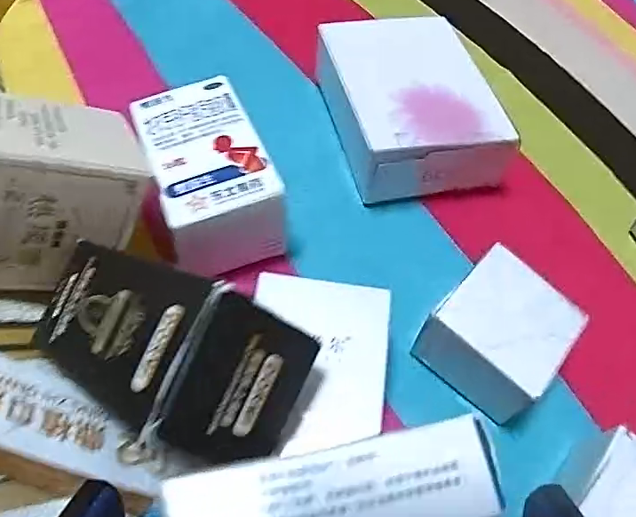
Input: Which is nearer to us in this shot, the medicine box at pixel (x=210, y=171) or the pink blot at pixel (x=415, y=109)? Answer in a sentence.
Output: The medicine box is nearer the lens.
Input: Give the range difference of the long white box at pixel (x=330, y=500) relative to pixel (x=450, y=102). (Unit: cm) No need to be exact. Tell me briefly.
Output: About -11 centimetres.
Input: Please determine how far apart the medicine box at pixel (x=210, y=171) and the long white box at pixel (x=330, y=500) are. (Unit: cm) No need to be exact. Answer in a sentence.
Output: It comes to 12 centimetres.
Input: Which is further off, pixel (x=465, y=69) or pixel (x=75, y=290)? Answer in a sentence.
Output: Pixel (x=465, y=69) is more distant.
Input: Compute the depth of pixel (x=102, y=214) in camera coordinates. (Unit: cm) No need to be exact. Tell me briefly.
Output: 16 centimetres from the camera.
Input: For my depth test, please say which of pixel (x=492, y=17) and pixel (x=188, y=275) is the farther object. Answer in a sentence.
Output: It would be pixel (x=492, y=17).
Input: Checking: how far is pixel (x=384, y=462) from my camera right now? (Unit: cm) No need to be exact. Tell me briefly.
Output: About 11 centimetres from the camera.
